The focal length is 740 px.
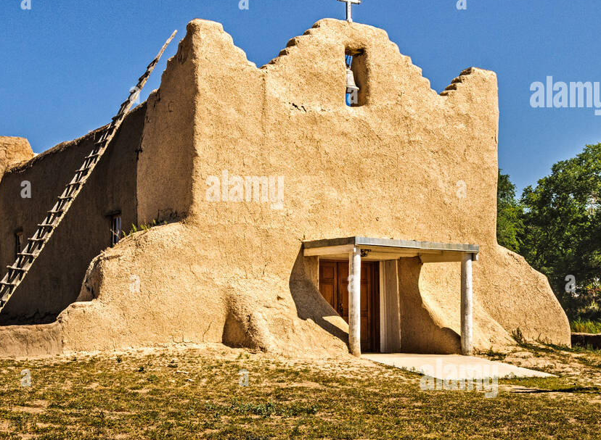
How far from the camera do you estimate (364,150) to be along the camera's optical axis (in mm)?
14519

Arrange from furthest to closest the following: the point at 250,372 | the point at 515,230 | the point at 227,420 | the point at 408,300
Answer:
the point at 515,230 → the point at 408,300 → the point at 250,372 → the point at 227,420

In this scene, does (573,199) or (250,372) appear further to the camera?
(573,199)

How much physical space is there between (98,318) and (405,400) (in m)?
5.29

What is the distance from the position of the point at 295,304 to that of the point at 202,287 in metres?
1.82

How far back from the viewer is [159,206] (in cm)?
1348

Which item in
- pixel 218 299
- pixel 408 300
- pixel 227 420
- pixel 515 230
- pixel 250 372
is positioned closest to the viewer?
pixel 227 420

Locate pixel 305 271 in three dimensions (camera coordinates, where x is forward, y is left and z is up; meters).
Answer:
(13.69, -0.09, -0.96)

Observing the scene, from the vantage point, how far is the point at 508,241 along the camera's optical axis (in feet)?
137

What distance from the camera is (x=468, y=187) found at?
52.4ft

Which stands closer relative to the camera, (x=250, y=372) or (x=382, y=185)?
(x=250, y=372)

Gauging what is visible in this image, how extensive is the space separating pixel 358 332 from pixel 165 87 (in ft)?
19.0

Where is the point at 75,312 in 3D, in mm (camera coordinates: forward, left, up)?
(11080, 3464, -1429)

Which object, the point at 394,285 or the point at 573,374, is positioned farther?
the point at 394,285

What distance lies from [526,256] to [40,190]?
3273cm

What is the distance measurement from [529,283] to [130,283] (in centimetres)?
867

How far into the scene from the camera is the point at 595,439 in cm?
627

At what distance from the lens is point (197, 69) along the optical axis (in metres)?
12.8

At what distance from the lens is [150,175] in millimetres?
13905

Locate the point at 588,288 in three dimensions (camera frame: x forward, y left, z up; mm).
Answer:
(38803, -14652, -3490)

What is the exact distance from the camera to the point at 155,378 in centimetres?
923

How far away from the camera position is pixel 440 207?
607 inches

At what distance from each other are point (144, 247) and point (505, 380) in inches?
232
